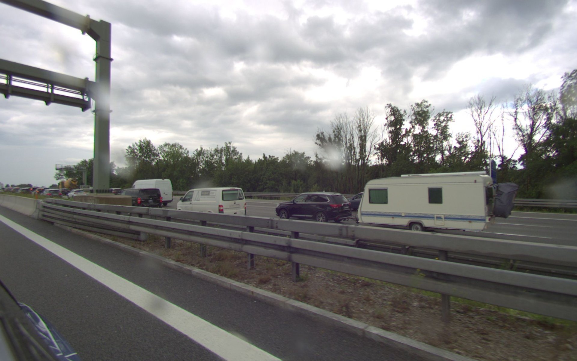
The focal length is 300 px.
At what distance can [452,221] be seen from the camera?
37.5ft

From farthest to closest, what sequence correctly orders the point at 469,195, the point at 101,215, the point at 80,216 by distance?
the point at 469,195
the point at 80,216
the point at 101,215

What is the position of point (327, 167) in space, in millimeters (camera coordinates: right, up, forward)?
(11043, 2982, 75672)

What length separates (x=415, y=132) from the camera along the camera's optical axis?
62.3 meters

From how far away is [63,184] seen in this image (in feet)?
253

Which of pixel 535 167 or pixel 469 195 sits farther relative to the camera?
pixel 535 167

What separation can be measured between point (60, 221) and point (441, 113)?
234 ft

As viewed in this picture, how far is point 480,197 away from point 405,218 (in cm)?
272

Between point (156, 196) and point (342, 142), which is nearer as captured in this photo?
point (156, 196)

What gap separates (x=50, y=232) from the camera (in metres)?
9.66

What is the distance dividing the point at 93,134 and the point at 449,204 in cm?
1667

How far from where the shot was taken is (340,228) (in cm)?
1496

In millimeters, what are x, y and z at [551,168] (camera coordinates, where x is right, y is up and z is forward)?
(35695, 1503, 39950)

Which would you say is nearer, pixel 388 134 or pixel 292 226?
pixel 292 226

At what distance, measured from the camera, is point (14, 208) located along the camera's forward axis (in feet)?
58.3

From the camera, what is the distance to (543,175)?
42.9 metres

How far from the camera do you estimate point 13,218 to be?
46.2 ft

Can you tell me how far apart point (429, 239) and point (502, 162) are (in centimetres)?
5496

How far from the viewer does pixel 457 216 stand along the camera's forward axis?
11310mm

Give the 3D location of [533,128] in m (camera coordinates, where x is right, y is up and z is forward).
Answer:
(36.54, 7.34, 43.90)

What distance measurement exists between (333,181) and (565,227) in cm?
5987

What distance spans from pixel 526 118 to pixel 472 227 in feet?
167

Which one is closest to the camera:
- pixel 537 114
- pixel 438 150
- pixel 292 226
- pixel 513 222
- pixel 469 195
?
pixel 513 222
